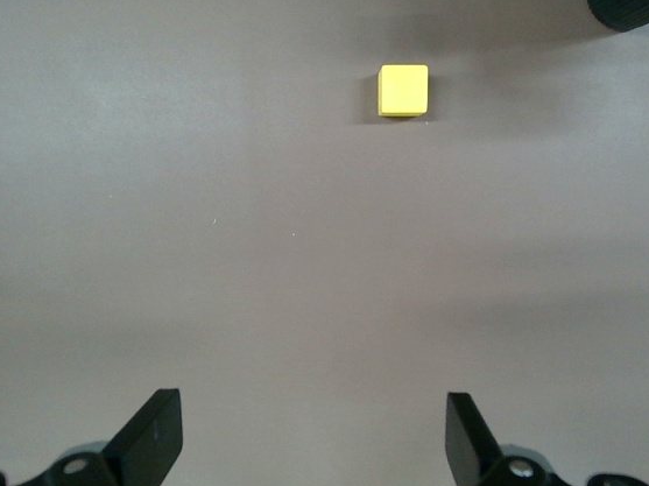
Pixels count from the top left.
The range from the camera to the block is 47.9 cm.
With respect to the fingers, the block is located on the right.
